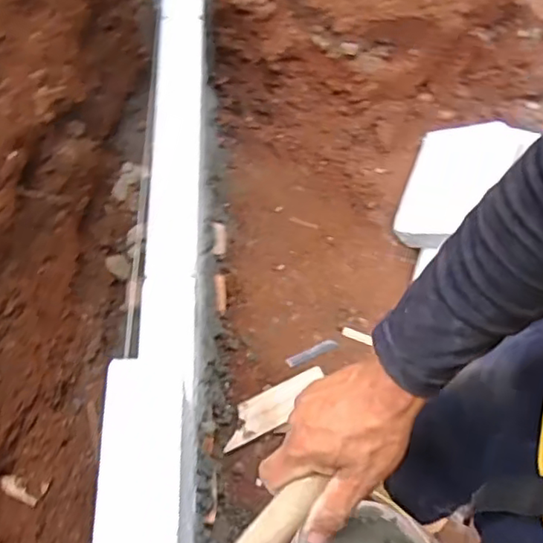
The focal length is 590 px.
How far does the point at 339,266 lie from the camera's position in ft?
4.95

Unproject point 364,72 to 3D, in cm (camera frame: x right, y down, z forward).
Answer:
(22.8, -49.0, 145.8)

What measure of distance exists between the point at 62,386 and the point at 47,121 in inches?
19.71

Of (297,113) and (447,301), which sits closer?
(447,301)

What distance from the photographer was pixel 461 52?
151.2 centimetres

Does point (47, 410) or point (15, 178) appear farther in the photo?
point (47, 410)

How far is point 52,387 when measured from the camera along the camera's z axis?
3.573ft

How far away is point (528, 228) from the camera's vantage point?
386 mm

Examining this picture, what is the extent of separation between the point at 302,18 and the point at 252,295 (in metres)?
0.69

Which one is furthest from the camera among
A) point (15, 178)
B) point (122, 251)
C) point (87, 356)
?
point (122, 251)

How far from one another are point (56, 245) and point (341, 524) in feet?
2.75

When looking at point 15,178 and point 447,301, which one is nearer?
point 447,301

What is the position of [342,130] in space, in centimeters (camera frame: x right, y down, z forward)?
(17.9, -36.1, 151.7)

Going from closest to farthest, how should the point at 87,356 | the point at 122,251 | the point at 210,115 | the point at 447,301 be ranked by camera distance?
the point at 447,301
the point at 87,356
the point at 122,251
the point at 210,115

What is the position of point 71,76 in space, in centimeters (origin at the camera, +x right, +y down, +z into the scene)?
(-39.0, -38.0, 111.5)

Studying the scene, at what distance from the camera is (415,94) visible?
1.55 metres

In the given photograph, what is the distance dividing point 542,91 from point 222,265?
0.95 m

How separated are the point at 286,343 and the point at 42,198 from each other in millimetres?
644

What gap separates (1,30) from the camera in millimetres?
949

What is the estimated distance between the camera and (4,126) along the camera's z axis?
3.019 ft

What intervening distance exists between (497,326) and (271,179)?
120.8cm

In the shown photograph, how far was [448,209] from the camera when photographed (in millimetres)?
1396

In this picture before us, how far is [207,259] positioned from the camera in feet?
4.65
